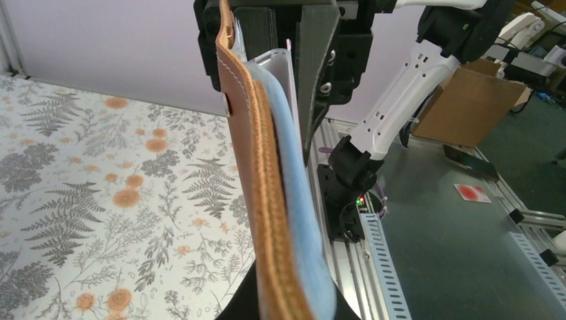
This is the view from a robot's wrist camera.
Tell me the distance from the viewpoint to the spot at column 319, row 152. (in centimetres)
approx. 73.8cm

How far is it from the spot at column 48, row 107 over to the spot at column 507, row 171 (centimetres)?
approx. 288.1cm

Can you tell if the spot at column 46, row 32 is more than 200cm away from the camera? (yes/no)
no

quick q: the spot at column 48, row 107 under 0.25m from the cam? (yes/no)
no

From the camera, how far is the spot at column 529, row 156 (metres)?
approx. 2.654m

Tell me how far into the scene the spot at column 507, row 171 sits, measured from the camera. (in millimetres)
approx. 2361mm

